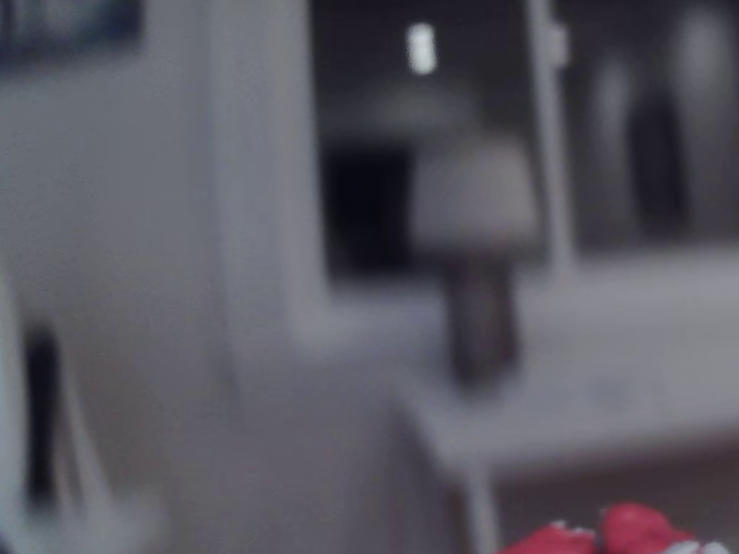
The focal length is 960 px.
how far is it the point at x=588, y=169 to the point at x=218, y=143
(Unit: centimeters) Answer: 48.8 cm.
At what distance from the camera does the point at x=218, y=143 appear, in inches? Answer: 46.8 in.
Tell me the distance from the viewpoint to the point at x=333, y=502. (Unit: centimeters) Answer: 121.9 cm.
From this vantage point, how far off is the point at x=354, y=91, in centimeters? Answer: 119.7 cm.
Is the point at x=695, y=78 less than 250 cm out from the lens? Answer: Yes.
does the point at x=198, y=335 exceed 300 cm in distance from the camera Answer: No.
